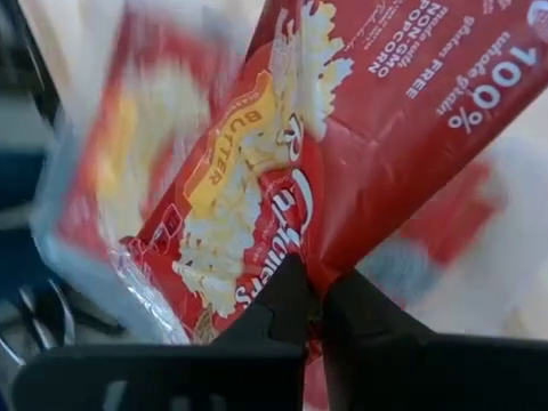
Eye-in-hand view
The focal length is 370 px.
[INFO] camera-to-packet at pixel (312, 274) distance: 9.1cm
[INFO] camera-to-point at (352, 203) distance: 8.4cm
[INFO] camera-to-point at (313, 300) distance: 9.1cm
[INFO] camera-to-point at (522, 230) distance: 20.4cm
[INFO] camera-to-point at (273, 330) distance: 6.3cm
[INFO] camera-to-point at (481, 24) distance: 7.3cm
